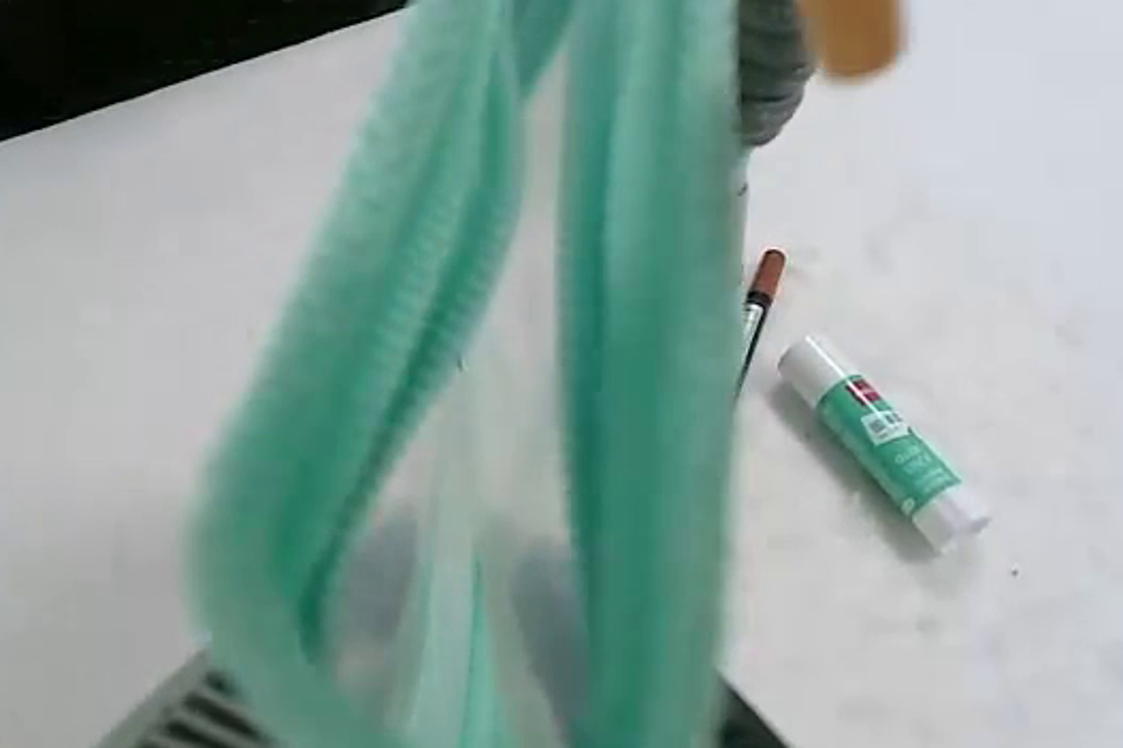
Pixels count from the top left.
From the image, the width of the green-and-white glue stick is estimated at 1.9 cm.
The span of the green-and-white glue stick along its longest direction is 8.0 cm.
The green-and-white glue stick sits 28.9 cm from the camera.
